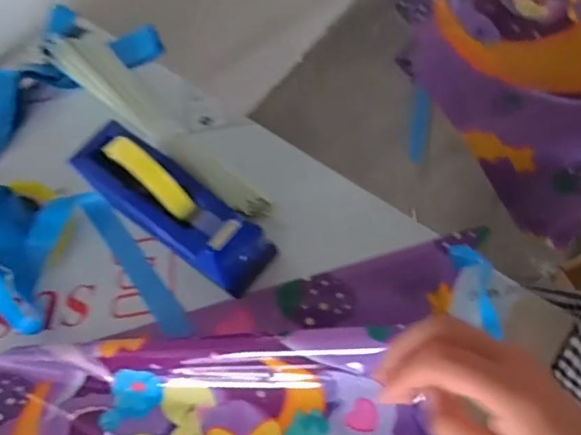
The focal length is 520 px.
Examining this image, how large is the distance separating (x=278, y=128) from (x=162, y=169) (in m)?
0.70

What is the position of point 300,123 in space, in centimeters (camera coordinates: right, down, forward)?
(3.3, -20.8, 121.1)

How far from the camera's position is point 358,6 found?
4.515 feet

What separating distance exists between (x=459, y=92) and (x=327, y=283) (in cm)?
33.4

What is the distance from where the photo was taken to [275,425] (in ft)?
1.66

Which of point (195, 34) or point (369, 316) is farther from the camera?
point (195, 34)

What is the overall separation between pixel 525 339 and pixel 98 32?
715mm

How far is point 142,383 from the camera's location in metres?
0.55

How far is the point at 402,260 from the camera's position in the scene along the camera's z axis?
0.55 m

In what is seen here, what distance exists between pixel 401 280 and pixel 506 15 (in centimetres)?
46.5

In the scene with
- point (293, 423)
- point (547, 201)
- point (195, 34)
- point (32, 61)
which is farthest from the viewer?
point (195, 34)

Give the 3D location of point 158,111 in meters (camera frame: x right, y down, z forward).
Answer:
(-0.158, -0.130, 0.713)

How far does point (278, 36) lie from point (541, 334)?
1.03 m

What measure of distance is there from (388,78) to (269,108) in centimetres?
30.5

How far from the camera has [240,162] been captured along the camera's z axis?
2.108 ft

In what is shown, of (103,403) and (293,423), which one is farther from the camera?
(103,403)

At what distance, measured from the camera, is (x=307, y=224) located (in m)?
0.61

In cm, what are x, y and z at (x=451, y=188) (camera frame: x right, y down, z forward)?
(33.0, -5.8, 103.0)

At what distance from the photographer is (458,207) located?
3.372ft

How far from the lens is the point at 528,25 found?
0.74 meters

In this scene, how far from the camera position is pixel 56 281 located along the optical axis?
638 millimetres

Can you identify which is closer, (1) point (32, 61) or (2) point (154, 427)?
(2) point (154, 427)

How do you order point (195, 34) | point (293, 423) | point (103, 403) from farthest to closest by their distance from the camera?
1. point (195, 34)
2. point (103, 403)
3. point (293, 423)
